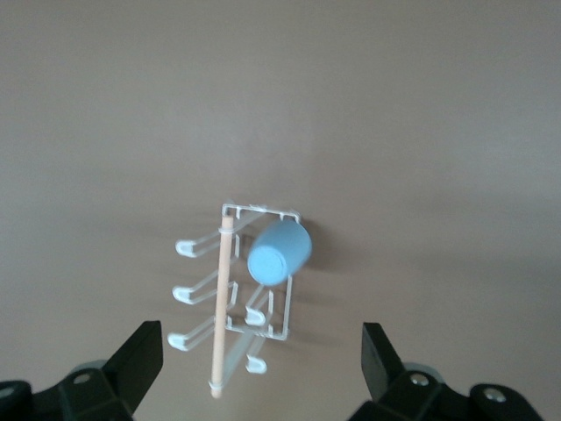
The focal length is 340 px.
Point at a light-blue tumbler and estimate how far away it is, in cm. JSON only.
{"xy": [281, 250], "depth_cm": 43.0}
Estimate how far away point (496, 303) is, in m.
0.537
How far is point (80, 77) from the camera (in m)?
0.623
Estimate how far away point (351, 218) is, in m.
0.563
